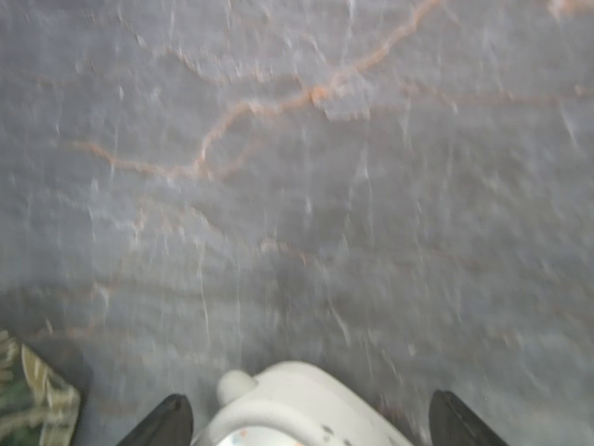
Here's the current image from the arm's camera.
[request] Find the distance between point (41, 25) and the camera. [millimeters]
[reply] 178 mm.
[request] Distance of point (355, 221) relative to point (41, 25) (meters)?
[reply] 0.203 m.
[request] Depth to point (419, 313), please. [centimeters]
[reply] 11.5 cm.
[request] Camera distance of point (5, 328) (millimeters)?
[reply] 167 mm.
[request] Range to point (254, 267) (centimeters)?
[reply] 13.4 cm.
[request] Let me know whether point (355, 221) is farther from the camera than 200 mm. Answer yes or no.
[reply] No.
